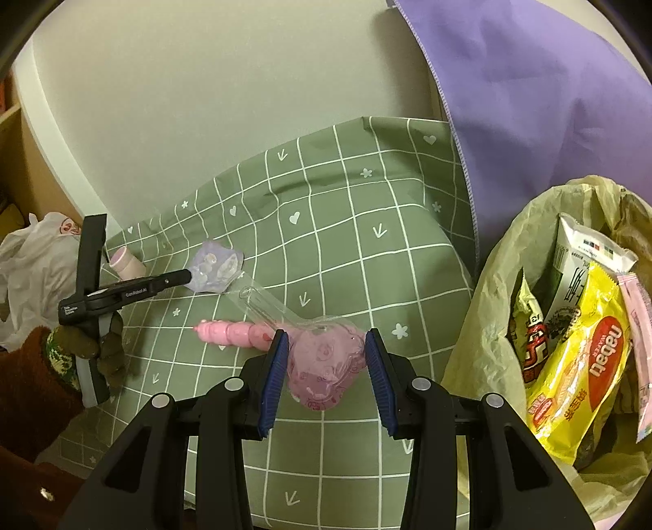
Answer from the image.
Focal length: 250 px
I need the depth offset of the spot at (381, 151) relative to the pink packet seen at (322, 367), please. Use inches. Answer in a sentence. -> It's 5.5 inches farther away.
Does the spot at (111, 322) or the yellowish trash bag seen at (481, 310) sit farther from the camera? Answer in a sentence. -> That would be the spot at (111, 322).
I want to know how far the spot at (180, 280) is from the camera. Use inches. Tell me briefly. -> Close to 11.0 inches.
